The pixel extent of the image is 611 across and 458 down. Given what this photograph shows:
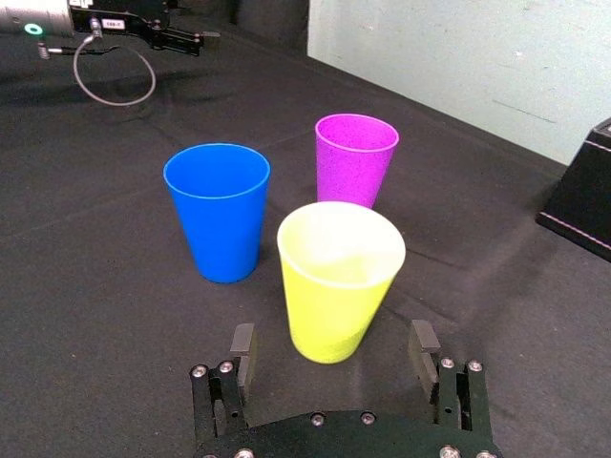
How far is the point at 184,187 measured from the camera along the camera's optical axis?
0.251 meters

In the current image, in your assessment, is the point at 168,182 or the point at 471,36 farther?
the point at 471,36

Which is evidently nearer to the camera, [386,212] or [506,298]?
[506,298]

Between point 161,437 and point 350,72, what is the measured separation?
980mm

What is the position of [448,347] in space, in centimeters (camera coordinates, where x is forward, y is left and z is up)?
(24.3, -9.0, -7.3)

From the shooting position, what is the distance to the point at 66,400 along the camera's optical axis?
0.649ft

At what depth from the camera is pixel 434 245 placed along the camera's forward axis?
0.319 metres

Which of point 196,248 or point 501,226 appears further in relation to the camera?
point 501,226

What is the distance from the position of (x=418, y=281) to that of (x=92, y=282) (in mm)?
235

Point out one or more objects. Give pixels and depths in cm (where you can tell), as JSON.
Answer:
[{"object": "yellow-green cup", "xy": [340, 281]}, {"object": "blue cup", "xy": [219, 211], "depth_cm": 21.5}]

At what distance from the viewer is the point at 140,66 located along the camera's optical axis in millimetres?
584

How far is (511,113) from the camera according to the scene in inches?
28.30

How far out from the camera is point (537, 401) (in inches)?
8.64

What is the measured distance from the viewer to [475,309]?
0.883 feet

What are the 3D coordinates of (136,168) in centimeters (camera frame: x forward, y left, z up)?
(37.1, 17.1, 6.6)

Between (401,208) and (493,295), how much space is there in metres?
0.114

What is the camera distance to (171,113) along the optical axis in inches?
18.51

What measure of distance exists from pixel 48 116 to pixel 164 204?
23.4 centimetres
